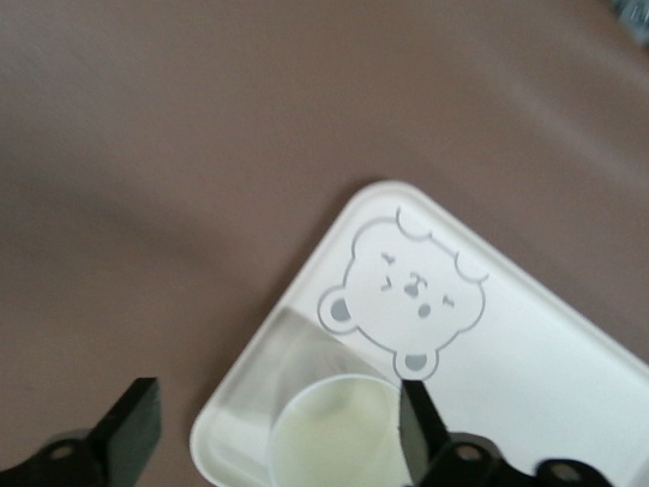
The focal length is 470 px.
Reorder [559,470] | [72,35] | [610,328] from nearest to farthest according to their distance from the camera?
[559,470], [72,35], [610,328]

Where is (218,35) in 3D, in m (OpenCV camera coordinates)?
(-0.062, -0.123, 0.269)

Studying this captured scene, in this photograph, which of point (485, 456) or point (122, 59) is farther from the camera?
point (122, 59)

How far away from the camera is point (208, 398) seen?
0.953ft

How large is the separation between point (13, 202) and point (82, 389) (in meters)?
0.118

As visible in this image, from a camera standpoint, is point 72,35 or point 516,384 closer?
point 72,35

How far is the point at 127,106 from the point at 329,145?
12.1 cm

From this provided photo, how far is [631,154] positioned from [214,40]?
0.939 ft

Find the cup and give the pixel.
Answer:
[341,451]

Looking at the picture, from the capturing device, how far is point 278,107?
279 mm

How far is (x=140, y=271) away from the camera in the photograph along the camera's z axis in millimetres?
276

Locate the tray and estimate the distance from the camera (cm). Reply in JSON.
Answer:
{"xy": [545, 361], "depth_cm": 32.3}

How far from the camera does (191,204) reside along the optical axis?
27.7cm

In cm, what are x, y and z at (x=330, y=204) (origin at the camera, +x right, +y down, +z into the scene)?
(0.3, -2.4, 29.1)

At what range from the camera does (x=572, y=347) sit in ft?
1.069

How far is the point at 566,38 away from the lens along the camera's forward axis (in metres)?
0.305

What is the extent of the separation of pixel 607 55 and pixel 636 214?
110 millimetres

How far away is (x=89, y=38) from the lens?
10.12 inches

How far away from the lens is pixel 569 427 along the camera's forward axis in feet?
1.091
